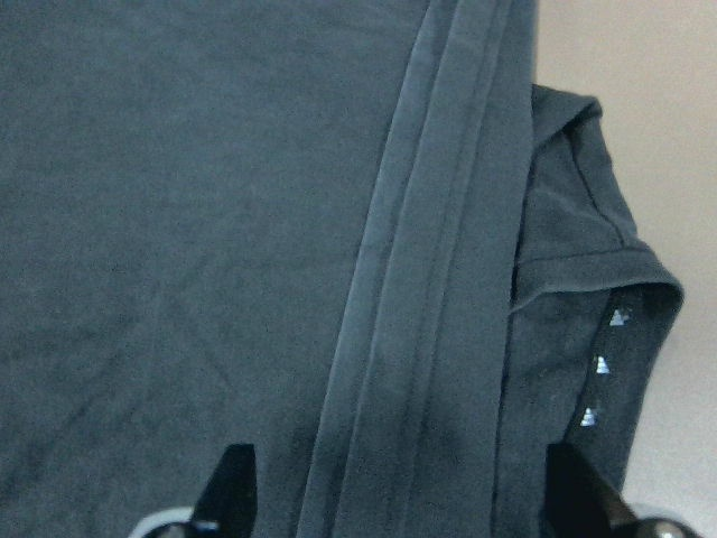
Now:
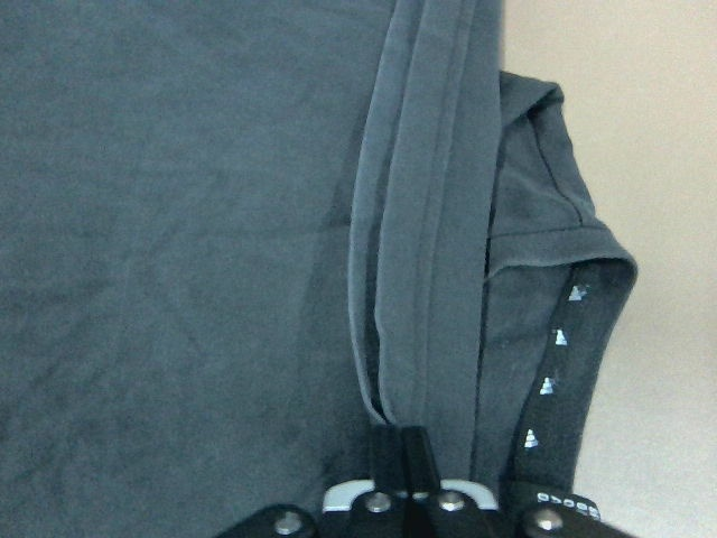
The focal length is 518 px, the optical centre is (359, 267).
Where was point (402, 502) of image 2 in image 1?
out of view
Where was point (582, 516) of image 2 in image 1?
on the gripper
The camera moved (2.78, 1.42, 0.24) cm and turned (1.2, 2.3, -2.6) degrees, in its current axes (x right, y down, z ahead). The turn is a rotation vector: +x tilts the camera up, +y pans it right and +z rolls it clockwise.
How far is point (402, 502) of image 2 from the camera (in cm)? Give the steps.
Match in image 1: out of view, so can't triangulate
Depth by eye ≈ 11.5 cm
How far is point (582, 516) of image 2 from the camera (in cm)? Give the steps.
Match in image 1: it moves with the camera, so can't triangulate
Depth by eye ≈ 10.5 cm
